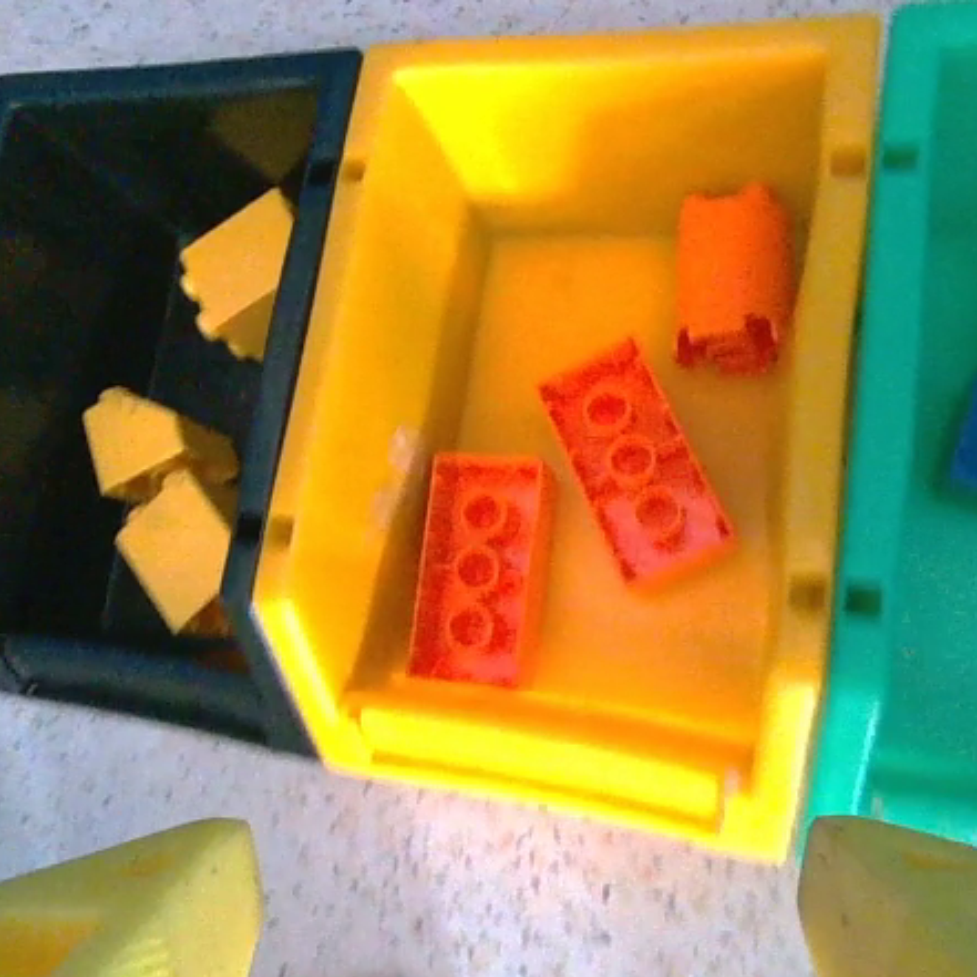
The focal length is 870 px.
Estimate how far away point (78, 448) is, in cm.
28.2
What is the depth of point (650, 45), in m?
0.191
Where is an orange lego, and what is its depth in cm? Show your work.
Pixel: (490, 504)
Endpoints: (469, 680), (496, 458)
Size in the image = sqrt((496 - 469)**2 + (680 - 458)**2) = 224 px
Real size ~ 6.1 cm
Distance from the camera = focal length * real size / size in the image = 870 * 6.1 / 224 = 23.7 cm
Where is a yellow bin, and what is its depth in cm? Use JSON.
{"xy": [519, 176], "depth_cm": 24.1}
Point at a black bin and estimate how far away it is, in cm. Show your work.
Pixel: (105, 167)
Endpoints: (92, 702), (135, 70)
Size in the image = sqrt((135 - 92)**2 + (702 - 70)**2) = 633 px
Real size ~ 18.0 cm
Distance from the camera = focal length * real size / size in the image = 870 * 18.0 / 633 = 24.7 cm
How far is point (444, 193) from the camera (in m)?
0.240
